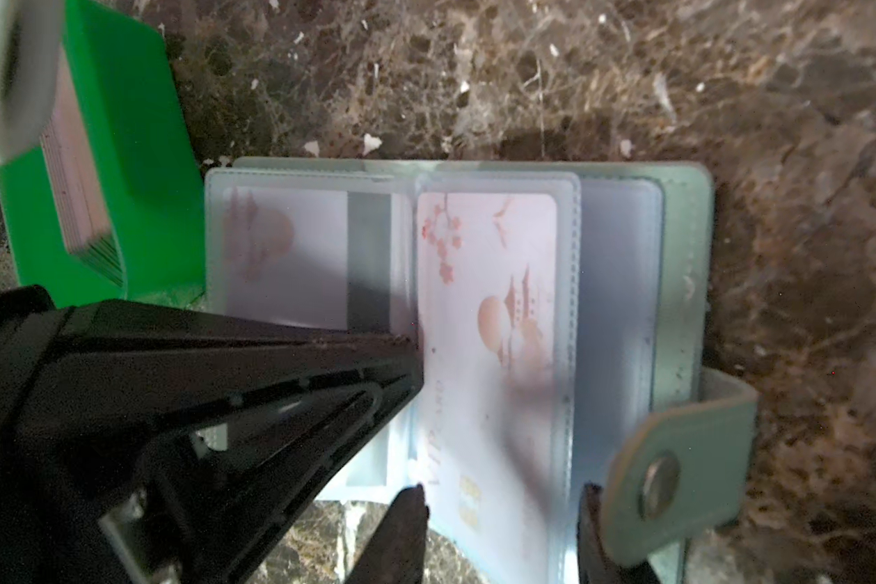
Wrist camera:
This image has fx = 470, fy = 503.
Query: Would pulling the green tray at 124,101 to the left bring it closer to the centre of the photo?
A. yes
B. no
Result: B. no
Query: Sweeping your eyes across from the left edge, would the green tray at 124,101 be seen after or before the midpoint?
A. before
B. after
Result: A. before
